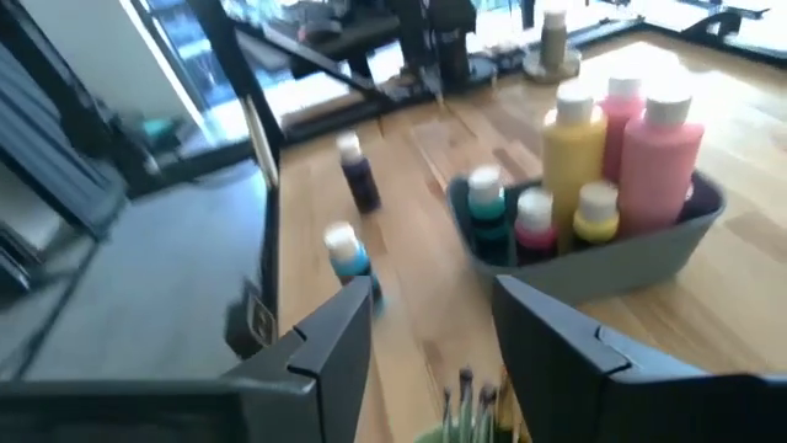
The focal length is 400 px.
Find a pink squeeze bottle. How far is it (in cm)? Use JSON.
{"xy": [662, 139], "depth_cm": 27.8}
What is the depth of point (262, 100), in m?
0.673
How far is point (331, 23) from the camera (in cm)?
97.4
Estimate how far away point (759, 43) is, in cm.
57.8
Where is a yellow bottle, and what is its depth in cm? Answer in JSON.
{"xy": [574, 122], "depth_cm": 30.8}
